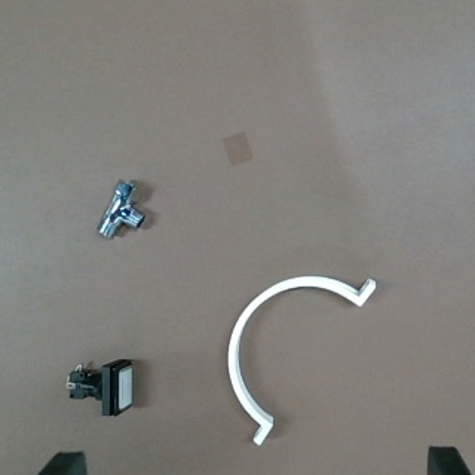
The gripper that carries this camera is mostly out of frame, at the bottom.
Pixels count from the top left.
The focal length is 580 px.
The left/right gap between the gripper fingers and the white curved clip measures 1.3 inches right.
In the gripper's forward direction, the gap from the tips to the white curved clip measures 15.9 inches.
